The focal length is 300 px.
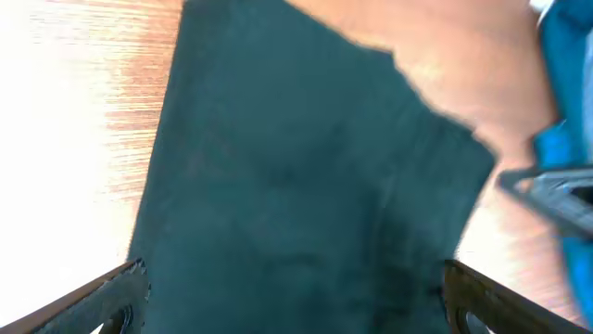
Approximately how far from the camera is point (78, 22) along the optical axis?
0.208 metres

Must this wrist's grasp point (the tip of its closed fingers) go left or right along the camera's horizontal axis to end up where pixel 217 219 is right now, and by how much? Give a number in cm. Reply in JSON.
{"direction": "left", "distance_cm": 6.1}

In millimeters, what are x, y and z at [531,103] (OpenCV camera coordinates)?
(334, -92, 424)

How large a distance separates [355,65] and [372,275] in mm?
205

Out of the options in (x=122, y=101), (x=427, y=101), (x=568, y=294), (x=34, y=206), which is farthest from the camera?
(x=568, y=294)

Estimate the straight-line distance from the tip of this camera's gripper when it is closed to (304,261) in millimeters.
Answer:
170

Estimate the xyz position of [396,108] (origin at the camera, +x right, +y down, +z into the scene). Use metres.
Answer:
(0.105, -0.063, 0.318)

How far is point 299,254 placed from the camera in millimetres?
258

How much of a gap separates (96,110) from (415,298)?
0.324m

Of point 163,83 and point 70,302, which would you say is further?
point 163,83

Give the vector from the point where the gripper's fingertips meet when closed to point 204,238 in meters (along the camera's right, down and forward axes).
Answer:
(-0.069, 0.020, 0.132)

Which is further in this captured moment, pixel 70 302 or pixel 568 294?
pixel 568 294

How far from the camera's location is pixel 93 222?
0.200 m

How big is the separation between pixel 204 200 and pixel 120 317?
0.151 meters

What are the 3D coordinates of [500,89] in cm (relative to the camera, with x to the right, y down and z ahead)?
(27.2, -10.4, 39.8)

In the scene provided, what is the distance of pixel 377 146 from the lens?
30.2 centimetres

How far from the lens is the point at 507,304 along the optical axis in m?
0.066

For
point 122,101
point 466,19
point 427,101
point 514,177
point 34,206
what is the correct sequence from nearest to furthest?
point 34,206
point 122,101
point 514,177
point 427,101
point 466,19

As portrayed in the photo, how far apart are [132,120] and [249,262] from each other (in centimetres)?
13.8

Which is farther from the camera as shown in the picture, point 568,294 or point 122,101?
point 568,294

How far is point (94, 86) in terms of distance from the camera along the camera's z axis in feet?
0.682

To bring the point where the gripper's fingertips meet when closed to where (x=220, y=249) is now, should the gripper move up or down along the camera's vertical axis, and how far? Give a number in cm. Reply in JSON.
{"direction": "down", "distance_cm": 2.9}

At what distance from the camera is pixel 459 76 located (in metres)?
0.366

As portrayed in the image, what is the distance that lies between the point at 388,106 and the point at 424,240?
0.479 feet

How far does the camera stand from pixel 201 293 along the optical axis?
221mm

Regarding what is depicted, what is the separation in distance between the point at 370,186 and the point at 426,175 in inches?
2.91

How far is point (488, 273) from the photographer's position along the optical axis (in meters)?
0.352
